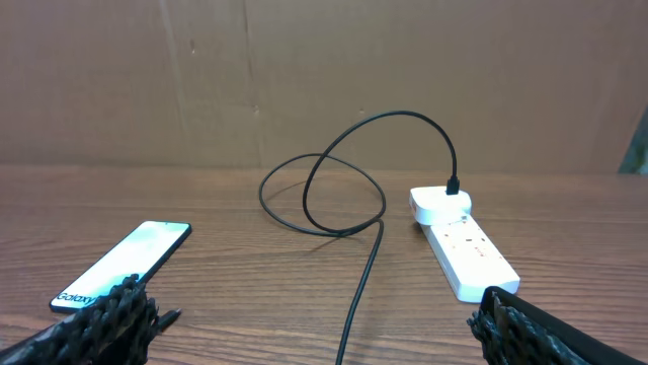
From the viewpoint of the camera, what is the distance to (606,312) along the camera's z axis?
0.310 m

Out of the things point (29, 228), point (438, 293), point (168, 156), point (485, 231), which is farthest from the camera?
point (168, 156)

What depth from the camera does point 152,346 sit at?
0.292 metres

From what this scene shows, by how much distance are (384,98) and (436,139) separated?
0.122m

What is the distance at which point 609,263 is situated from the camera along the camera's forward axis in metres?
0.371

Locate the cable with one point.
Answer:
(366, 274)

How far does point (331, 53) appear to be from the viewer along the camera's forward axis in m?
0.543

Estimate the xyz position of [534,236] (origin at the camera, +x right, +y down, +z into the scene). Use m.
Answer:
(0.275, 0.071, 0.420)

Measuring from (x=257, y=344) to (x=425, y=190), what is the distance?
286mm

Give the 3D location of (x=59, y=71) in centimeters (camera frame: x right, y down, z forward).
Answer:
(-48.7, -20.4, 60.5)

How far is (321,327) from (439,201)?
21.7 cm

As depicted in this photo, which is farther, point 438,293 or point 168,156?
point 168,156

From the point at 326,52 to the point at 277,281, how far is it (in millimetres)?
376

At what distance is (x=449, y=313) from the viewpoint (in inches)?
12.38

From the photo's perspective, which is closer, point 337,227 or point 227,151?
point 337,227

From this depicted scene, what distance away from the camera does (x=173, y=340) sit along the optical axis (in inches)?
11.67

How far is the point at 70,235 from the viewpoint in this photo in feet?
1.483

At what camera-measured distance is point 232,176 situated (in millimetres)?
611
